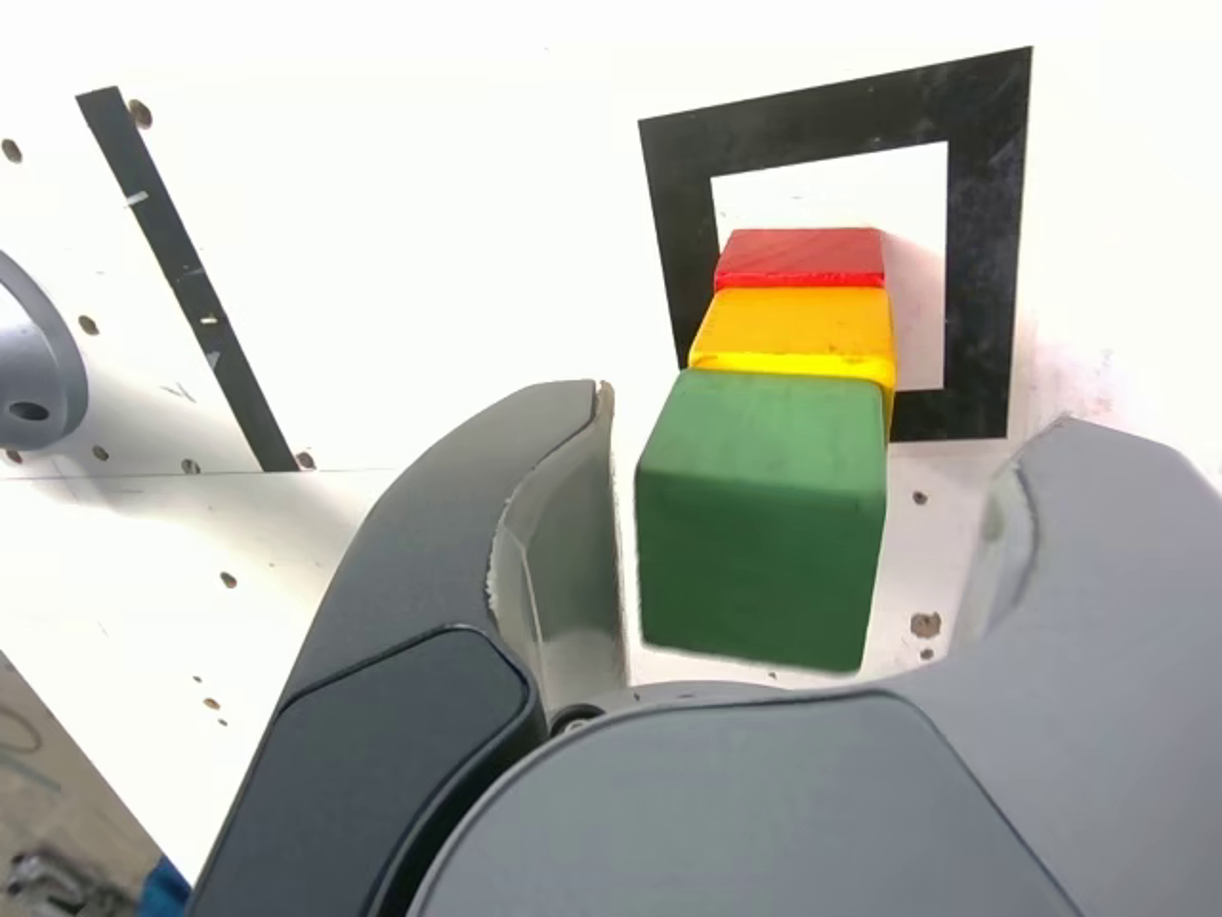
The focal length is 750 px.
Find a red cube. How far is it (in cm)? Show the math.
Pixel: (800, 258)
Endpoints: (718, 260), (884, 256)
Size in pixels = √((884 - 718)² + (260 - 256)²) = 166 px
Real size ≈ 4.0 cm
Depth = focal length × real size / size in pixels = 750 × 4.0 / 166 = 18.1 cm
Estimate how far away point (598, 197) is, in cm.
22.0
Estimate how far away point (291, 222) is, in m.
0.253
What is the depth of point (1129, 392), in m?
0.207
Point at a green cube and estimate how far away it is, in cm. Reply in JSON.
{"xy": [766, 514], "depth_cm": 11.2}
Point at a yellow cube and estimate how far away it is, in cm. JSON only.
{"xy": [793, 335], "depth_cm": 15.1}
